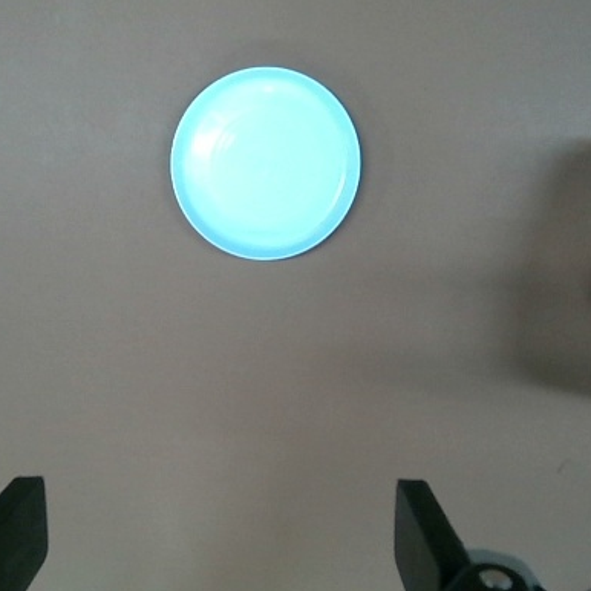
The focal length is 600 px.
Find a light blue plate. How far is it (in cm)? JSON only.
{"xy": [264, 150], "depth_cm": 58.7}
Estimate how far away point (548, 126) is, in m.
0.576
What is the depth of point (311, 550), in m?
0.663
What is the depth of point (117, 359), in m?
0.637
